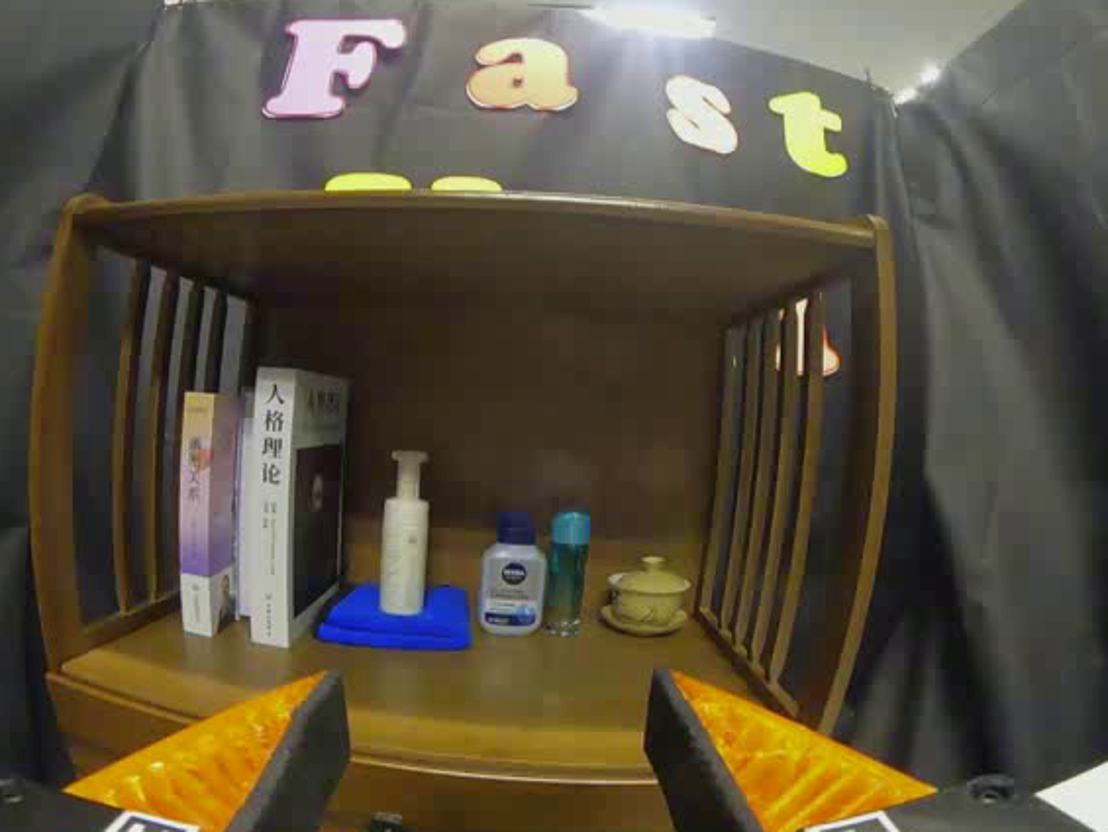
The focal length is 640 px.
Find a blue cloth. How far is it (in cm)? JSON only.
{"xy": [430, 630], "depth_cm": 53.7}
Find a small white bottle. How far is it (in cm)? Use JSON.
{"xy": [404, 513], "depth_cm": 59.0}
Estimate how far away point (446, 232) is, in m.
0.409
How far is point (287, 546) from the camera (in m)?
0.499
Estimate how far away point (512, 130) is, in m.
1.055
